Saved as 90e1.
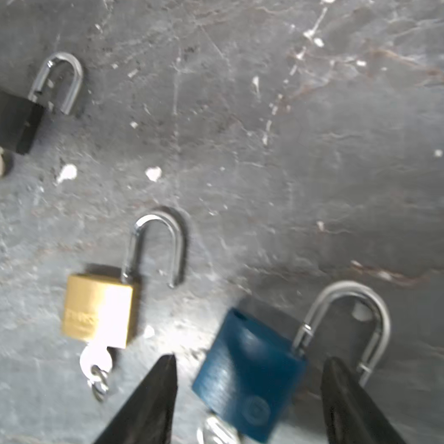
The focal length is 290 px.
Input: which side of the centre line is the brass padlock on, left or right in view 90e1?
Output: left
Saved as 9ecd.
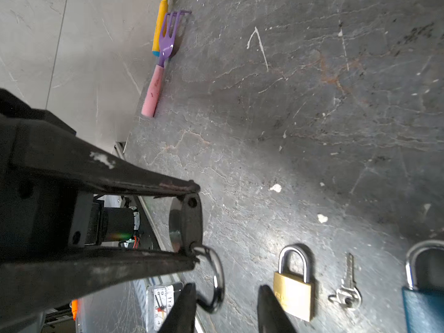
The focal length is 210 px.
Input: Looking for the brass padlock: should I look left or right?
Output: right
